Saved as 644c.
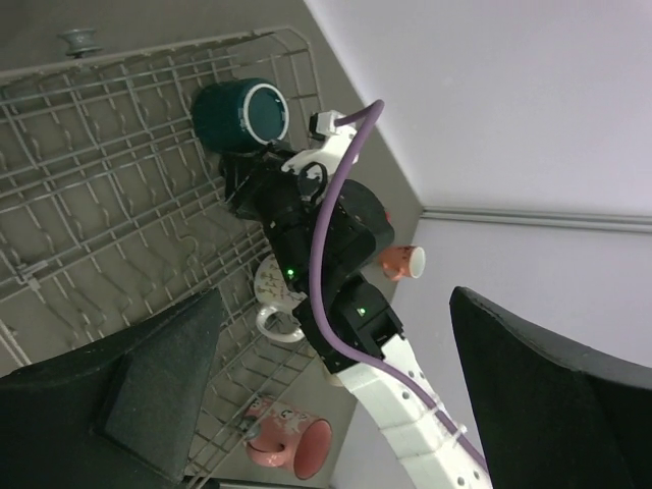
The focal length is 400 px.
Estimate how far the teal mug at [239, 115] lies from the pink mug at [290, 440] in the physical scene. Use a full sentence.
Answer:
The distance separating the pink mug at [290, 440] and the teal mug at [239, 115] is roughly 43.5 centimetres.
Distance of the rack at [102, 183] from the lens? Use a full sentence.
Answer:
The rack at [102, 183] is at a depth of 41.8 centimetres.
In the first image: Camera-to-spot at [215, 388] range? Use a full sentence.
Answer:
The depth of the spot at [215, 388] is 56.6 centimetres.
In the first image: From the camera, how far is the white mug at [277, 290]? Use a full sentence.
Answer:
As far as I can tell, the white mug at [277, 290] is 57.0 centimetres from the camera.
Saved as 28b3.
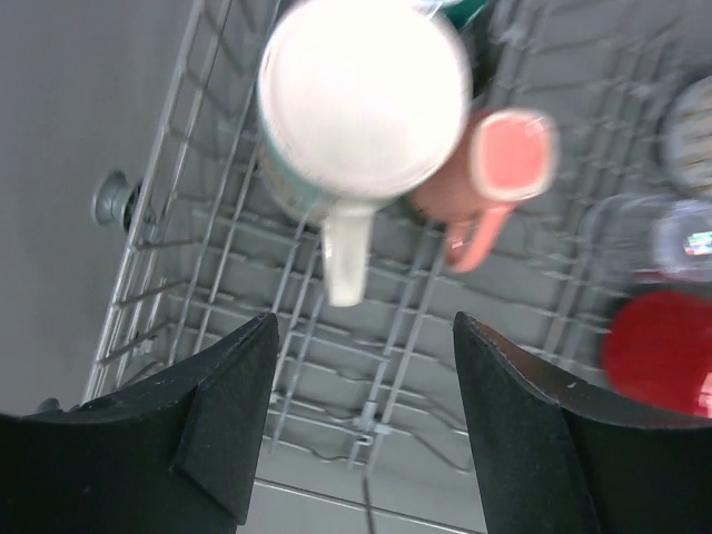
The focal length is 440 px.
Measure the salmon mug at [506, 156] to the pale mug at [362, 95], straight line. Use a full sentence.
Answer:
Measured in 3D, the distance from the salmon mug at [506, 156] to the pale mug at [362, 95] is 9.4 centimetres.
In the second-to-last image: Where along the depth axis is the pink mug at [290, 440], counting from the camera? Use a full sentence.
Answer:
The pink mug at [290, 440] appears at a camera distance of 55.3 centimetres.
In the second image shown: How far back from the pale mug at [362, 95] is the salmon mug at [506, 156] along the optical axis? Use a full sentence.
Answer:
The extra depth of the salmon mug at [506, 156] over the pale mug at [362, 95] is 6.2 centimetres.
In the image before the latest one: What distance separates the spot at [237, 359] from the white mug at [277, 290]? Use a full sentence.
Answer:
The spot at [237, 359] and the white mug at [277, 290] are 12.4 centimetres apart.
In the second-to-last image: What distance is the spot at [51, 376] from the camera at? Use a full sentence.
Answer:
Measured from the camera, the spot at [51, 376] is 6.8 centimetres away.
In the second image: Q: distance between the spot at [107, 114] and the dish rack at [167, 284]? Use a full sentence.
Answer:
A straight line from the spot at [107, 114] to the dish rack at [167, 284] would be 11.8 centimetres long.
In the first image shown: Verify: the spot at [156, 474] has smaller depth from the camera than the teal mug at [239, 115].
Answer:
yes
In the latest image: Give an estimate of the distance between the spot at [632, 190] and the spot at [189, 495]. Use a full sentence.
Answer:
Measured point to point, the spot at [632, 190] and the spot at [189, 495] are 34.9 centimetres apart.
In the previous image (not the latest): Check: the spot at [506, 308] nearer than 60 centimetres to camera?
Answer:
no
